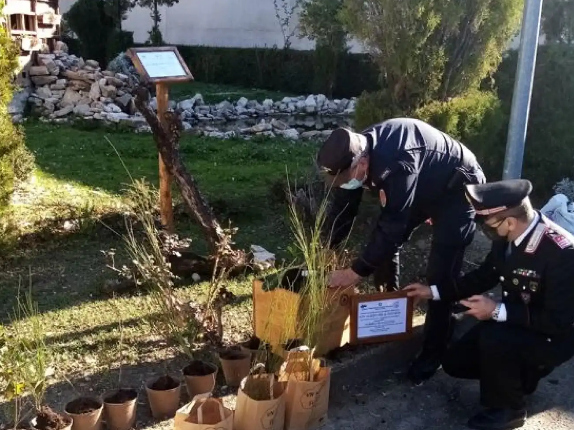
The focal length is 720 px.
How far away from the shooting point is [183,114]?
14788 mm

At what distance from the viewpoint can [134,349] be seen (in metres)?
4.16

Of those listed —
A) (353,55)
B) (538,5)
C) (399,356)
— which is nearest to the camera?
(399,356)

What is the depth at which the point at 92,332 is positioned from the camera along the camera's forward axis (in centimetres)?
434

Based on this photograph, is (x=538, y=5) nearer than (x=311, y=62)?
Yes

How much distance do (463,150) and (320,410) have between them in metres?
1.65

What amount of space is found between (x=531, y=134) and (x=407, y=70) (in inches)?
86.6

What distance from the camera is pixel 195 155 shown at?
992cm

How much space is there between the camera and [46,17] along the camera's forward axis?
1575 cm

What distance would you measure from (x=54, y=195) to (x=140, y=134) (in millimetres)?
5011

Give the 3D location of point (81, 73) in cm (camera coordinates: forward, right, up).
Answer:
(1458, -426, 293)

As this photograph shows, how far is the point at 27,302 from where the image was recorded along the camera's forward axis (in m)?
4.60

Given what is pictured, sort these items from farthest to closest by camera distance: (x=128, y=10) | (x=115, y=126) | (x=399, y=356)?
(x=128, y=10) → (x=115, y=126) → (x=399, y=356)

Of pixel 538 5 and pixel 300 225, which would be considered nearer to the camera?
pixel 300 225

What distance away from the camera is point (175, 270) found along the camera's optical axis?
5162 millimetres

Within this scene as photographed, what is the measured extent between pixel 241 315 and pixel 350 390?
95 centimetres

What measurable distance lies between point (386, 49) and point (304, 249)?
10.5 ft

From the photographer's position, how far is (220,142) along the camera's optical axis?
11.3 m

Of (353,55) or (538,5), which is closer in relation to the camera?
(538,5)

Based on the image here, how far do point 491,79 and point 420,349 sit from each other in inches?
144

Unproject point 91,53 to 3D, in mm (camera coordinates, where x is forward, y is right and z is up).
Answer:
(20273, -5616, 4648)

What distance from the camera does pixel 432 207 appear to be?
13.3 ft

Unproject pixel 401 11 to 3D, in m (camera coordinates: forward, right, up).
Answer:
(6.02, 0.95, 1.69)
